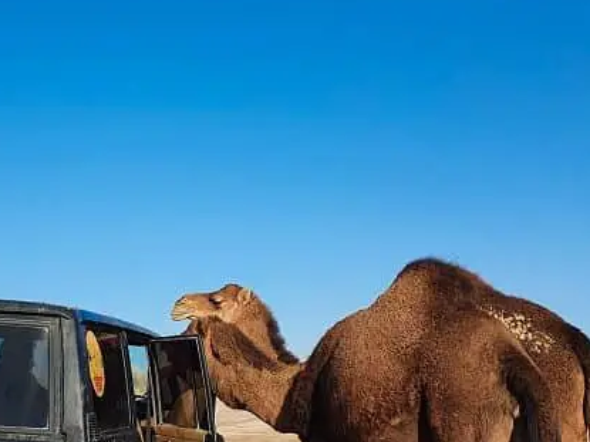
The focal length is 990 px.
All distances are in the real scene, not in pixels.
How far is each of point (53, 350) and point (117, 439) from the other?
2.76ft

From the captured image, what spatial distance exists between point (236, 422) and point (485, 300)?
1209 inches

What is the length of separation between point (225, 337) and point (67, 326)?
9.32 ft

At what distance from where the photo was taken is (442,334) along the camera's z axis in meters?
6.59

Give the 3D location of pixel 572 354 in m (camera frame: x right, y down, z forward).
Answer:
(1.79, 0.89, 6.78)

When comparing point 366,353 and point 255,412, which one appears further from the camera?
point 255,412

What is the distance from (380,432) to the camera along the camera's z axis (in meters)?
6.73

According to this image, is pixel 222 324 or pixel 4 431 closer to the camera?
pixel 4 431

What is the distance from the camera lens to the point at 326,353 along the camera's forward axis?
743 centimetres

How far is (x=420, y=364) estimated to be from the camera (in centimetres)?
654

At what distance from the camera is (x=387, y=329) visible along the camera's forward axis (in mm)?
6931

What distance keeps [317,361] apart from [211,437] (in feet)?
4.46

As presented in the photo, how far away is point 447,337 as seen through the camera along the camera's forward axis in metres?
6.55

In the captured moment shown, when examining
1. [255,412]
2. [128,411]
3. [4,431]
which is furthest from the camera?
[255,412]

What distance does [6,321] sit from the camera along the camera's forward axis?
5.58m

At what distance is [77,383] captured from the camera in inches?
211

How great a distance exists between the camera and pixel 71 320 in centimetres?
563

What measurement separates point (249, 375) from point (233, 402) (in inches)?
14.0

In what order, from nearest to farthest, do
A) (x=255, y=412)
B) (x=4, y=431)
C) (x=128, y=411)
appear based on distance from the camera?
(x=4, y=431), (x=128, y=411), (x=255, y=412)

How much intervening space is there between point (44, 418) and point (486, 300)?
10.5 feet

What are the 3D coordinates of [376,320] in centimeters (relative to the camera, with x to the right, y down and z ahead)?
(56, 71, 709)

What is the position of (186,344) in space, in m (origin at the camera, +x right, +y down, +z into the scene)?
(-0.92, 1.06, 8.36)

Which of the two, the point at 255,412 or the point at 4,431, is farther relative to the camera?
the point at 255,412
